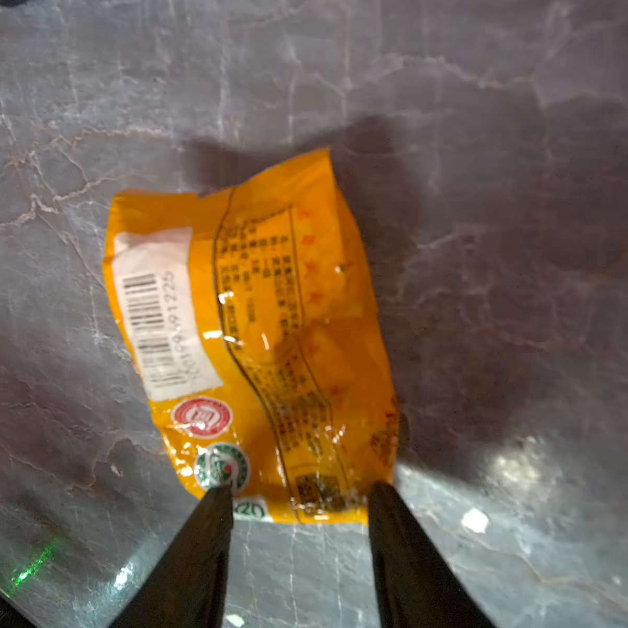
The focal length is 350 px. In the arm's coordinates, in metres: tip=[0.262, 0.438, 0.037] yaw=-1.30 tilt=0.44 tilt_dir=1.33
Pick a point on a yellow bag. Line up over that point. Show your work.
Yellow bag: at (243, 304)
Where the gripper would land: (297, 510)
Error right in the picture ≈ -0.010 m
Error up in the picture ≈ 0.055 m
Picture right, in the arm's axes = (cos(yaw), sin(yaw)) = (cos(-1.30), sin(-1.30)) = (0.267, -0.964)
Picture up, in the arm's axes = (-sin(yaw), cos(yaw)) = (0.964, 0.267)
Move = error right × picture right + error up × picture up = -0.010 × (0.267, -0.964) + 0.055 × (0.964, 0.267) = (0.050, 0.024) m
New position = tip + move = (0.262, 0.438) + (0.050, 0.024) = (0.312, 0.462) m
Length of the move = √(0.050² + 0.024²) = 0.055 m
Lined up before moving (within 0.02 m)? 0.055 ≥ 0.02, so no
